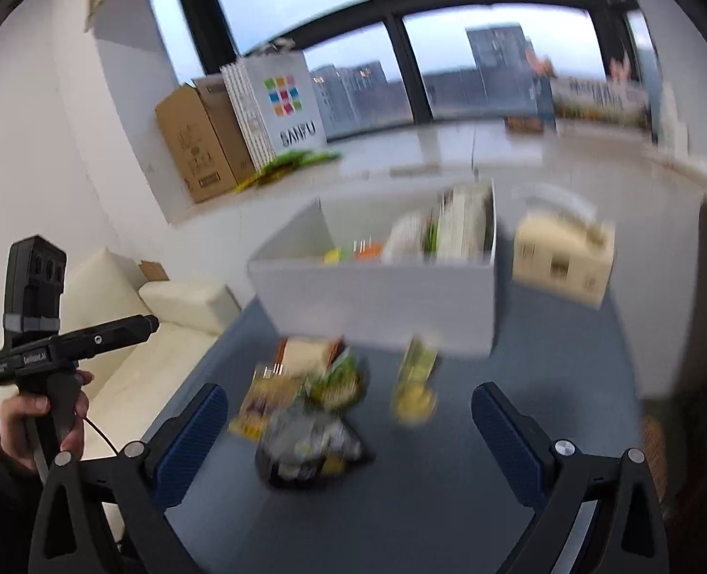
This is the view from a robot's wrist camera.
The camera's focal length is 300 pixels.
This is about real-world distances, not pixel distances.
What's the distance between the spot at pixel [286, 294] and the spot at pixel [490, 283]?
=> 8.8 in
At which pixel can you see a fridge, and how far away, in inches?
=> This photo doesn't show any fridge.
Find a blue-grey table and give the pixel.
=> [448, 506]
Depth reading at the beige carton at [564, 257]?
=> 11.1 in, roughly.
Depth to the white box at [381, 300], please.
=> 11.4 in.
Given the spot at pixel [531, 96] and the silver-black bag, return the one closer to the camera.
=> The silver-black bag sits closer.
